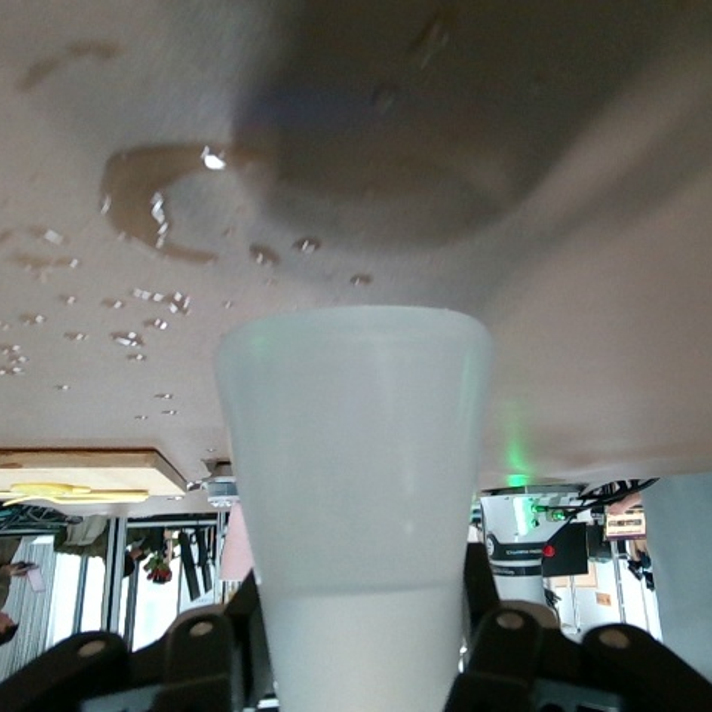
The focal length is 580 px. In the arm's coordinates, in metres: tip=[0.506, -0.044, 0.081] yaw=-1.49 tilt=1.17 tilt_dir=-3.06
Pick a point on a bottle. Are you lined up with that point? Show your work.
Bottle: at (355, 460)
Spot straight below the gripper: (373, 279)
Gap right in the image ≈ -0.001 m
Gap up in the image ≈ 0.052 m, after correcting for the viewing angle (in raw pixels, the point is below the landing spot)
Image right, in the arm's axes = (cos(yaw), sin(yaw)) = (cos(-1.49), sin(-1.49)) = (0.081, -0.997)
Image up, in the arm's axes = (-sin(yaw), cos(yaw)) = (0.997, 0.081)
Move = gap right × image right + gap up × image up = -0.001 × (0.081, -0.997) + 0.052 × (0.997, 0.081) = (0.052, 0.005) m
Goal = tip + move = (0.506, -0.044) + (0.052, 0.005) = (0.558, -0.039) m
Distance to move = √(0.052² + 0.005²) = 0.052 m
Lined up (within 0.02 m)? 0.052 ≥ 0.02, so no
